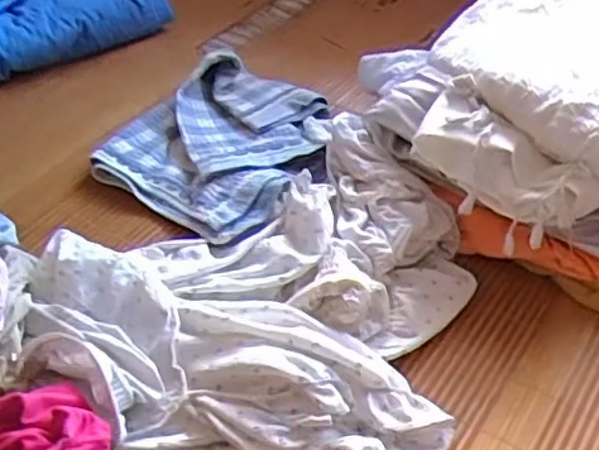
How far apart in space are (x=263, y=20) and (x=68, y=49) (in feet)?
1.012

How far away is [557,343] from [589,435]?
101 millimetres

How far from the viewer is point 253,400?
0.590 metres

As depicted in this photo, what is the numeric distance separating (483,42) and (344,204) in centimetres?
21.4

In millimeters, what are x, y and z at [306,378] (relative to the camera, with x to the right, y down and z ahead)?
(6, 122, 587)

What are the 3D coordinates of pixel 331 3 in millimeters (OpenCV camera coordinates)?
(48, -332, 1112)

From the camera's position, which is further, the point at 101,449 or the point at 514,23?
the point at 514,23

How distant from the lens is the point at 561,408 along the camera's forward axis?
0.611 m

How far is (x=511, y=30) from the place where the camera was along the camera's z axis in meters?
0.772

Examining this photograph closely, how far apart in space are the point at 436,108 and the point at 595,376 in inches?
11.32

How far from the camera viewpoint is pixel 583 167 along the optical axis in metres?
0.635

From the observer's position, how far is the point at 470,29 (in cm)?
79.5

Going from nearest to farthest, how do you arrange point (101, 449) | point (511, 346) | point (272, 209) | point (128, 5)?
point (101, 449), point (511, 346), point (272, 209), point (128, 5)

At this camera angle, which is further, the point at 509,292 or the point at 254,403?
the point at 509,292

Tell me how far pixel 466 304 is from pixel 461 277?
0.120ft

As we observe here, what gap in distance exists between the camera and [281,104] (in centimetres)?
93.0

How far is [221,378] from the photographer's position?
605 mm

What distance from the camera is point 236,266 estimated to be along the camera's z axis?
0.708 meters

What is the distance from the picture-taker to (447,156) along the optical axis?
691 millimetres

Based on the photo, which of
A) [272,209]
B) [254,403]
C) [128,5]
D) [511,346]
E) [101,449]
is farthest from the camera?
[128,5]

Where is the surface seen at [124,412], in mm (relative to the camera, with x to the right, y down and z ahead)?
(-139, 149, 585)

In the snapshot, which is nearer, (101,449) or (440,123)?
(101,449)

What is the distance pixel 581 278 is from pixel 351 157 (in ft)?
0.860
